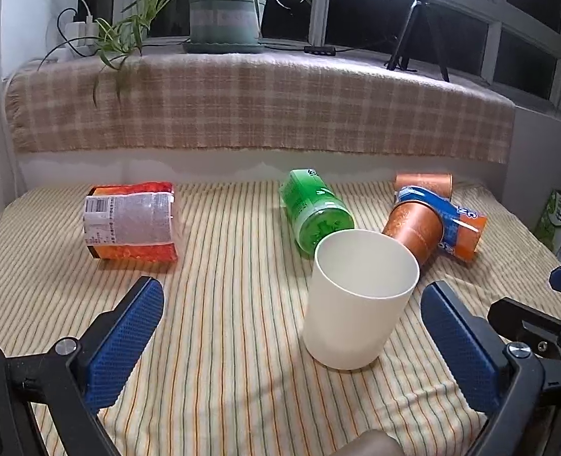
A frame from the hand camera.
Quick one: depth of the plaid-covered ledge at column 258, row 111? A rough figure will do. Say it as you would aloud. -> forty-two centimetres
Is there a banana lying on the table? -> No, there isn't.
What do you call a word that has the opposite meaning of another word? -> A word with the opposite meaning is called an antonym.
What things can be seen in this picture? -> White cup, green bottle, orange containers, striped cloth, plaid cloth, plant, gripper fingers
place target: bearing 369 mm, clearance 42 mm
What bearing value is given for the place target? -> The bearing value given is 369 mm.
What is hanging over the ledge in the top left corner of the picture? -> It is a green plant with long, thin leaves.
